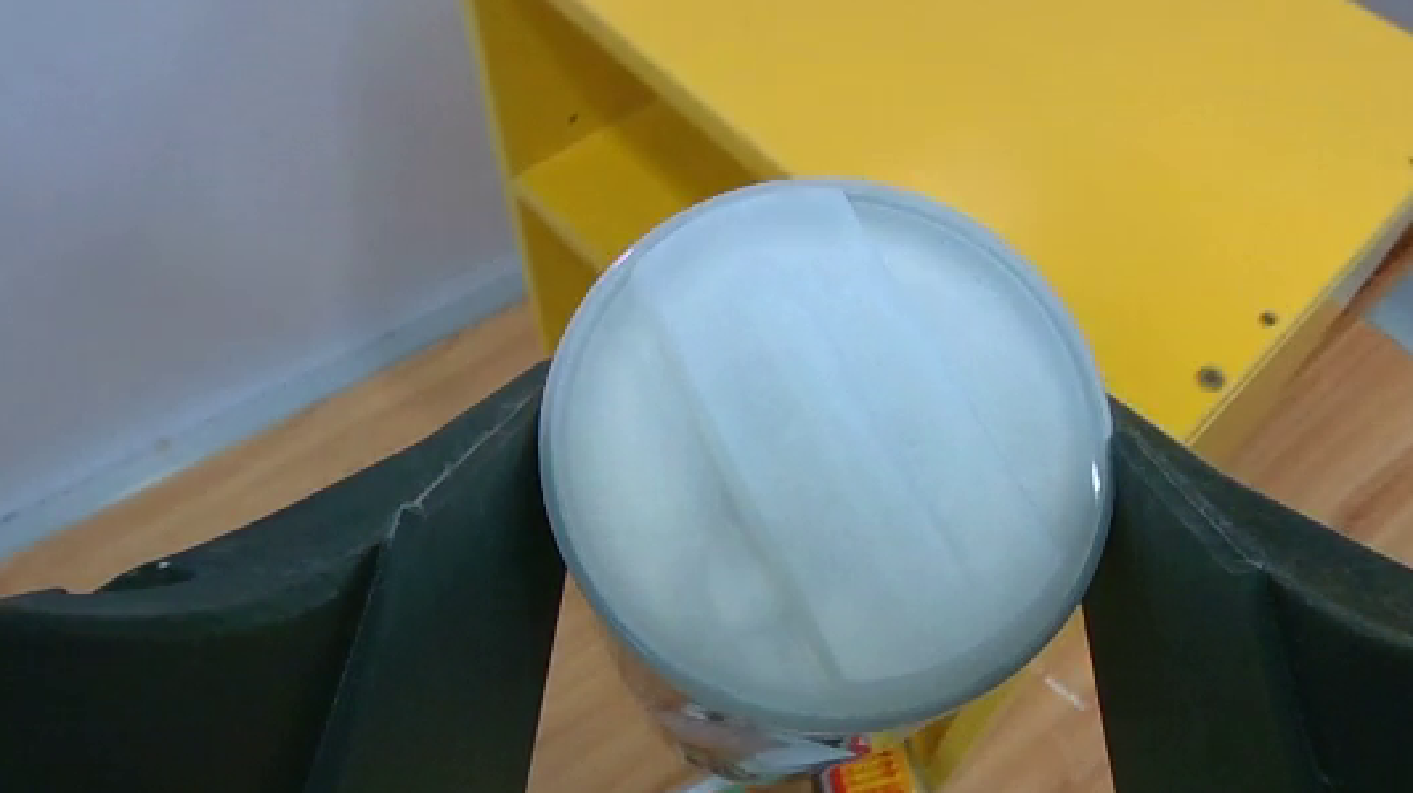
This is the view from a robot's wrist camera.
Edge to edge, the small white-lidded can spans 6.5 centimetres.
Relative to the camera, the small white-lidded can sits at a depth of 11.2 centimetres.
